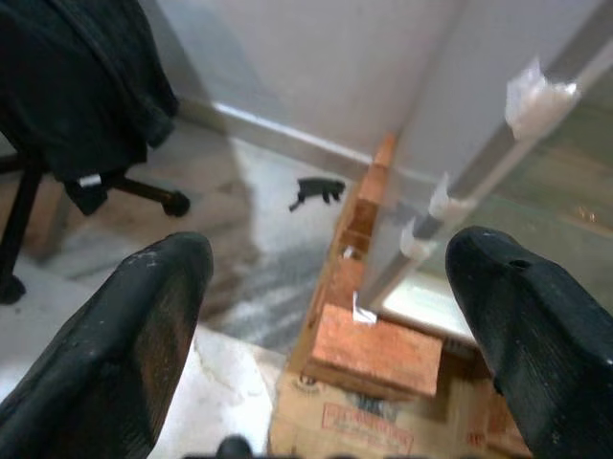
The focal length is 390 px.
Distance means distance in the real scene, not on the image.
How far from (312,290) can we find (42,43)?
61.7 centimetres

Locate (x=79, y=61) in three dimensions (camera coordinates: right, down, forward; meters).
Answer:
(-0.244, -0.175, 0.412)

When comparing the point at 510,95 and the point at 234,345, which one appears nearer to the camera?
the point at 510,95

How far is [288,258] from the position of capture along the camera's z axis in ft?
2.825

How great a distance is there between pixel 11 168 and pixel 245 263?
530mm

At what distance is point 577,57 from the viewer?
0.223m

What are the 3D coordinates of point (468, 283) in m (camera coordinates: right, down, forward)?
(0.037, 0.013, 0.091)

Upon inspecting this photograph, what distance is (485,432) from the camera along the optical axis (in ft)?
2.263

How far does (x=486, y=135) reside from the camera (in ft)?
0.962

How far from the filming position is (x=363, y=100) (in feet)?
2.601

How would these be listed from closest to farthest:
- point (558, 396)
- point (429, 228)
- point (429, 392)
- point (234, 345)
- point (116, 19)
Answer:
point (558, 396), point (429, 228), point (116, 19), point (429, 392), point (234, 345)

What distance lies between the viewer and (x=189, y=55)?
32.52 inches

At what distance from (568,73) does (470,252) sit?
205 millimetres

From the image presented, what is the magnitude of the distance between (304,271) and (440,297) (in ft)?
1.071

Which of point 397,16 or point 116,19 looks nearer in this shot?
point 116,19

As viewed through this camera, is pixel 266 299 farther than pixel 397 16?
Yes

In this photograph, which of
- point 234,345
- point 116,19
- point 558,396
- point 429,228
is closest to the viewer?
point 558,396

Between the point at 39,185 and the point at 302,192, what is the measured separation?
0.578 meters

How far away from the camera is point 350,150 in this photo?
35.37 inches

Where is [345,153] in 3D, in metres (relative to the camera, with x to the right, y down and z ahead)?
(0.081, -0.169, 0.899)

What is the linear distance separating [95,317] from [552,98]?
0.893 feet

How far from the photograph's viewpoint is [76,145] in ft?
1.403

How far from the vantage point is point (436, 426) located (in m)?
0.748
